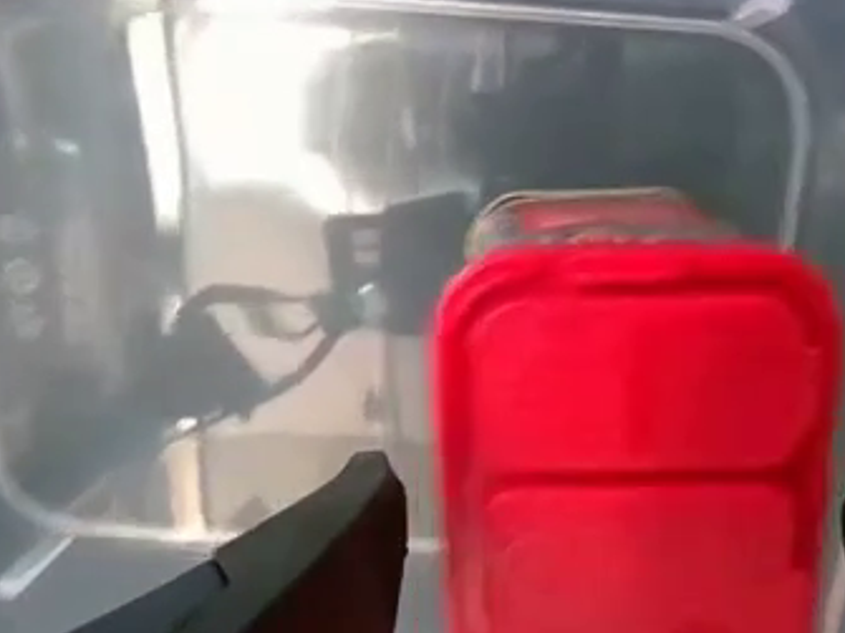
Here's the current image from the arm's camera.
[request] What distance lies between the red spice and the tips of the gripper?
[reply] 0.9 cm
